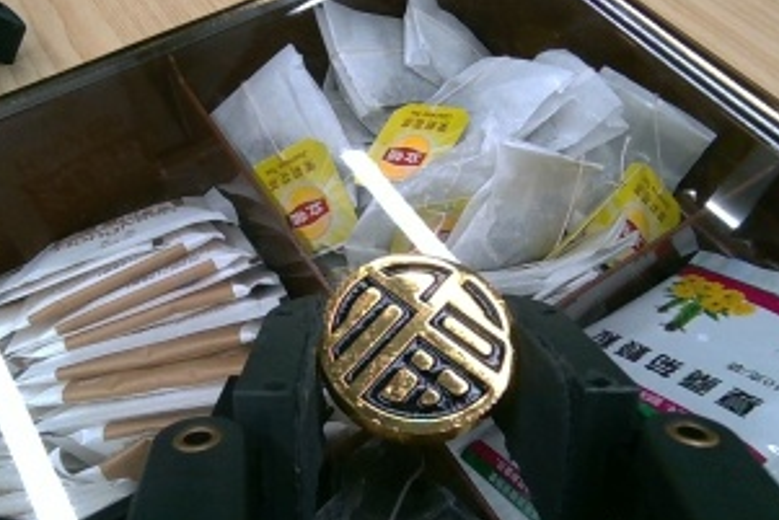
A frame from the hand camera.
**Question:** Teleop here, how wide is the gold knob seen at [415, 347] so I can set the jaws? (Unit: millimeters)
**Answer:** 31 mm

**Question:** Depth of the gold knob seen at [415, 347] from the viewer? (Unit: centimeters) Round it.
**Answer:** 9 cm

